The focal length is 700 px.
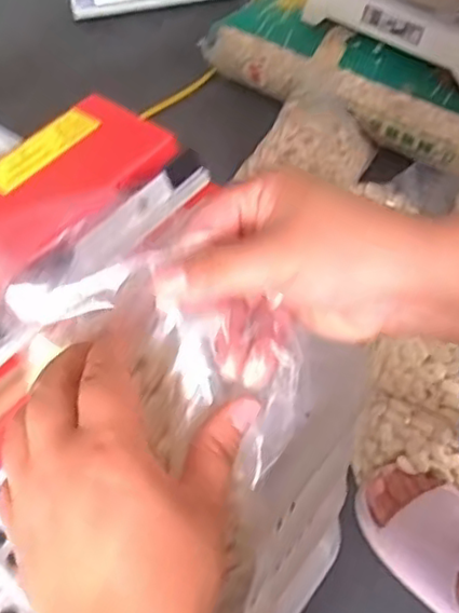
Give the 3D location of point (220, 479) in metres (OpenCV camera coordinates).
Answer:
(-0.003, 0.066, 0.272)

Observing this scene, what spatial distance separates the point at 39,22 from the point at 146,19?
23.2cm

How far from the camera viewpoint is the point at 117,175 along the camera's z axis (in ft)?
1.565

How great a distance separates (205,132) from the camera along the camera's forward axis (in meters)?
1.078

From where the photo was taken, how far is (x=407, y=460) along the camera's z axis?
29.06 inches

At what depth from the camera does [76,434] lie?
260mm

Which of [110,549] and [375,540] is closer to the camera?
[110,549]

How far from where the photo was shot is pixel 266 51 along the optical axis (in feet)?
3.617

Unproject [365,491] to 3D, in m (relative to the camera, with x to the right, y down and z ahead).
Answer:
(0.141, 0.191, 0.735)

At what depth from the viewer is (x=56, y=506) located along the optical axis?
24.8 centimetres

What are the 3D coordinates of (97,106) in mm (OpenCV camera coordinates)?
(-100, -151, 516)

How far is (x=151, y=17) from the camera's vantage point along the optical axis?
134.5 centimetres

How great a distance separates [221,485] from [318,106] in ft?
2.903

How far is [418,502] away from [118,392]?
514mm

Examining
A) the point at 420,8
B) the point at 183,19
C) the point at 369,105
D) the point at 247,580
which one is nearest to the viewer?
the point at 247,580

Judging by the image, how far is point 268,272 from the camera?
10.93 inches

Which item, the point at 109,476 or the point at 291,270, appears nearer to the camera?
the point at 109,476

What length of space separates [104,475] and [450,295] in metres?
0.151

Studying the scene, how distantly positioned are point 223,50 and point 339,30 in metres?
0.219

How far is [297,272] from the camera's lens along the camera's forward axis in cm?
27.6

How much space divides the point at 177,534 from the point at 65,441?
0.173ft

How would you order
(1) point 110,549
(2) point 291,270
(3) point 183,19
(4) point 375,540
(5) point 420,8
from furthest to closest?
(3) point 183,19 > (5) point 420,8 > (4) point 375,540 > (2) point 291,270 > (1) point 110,549
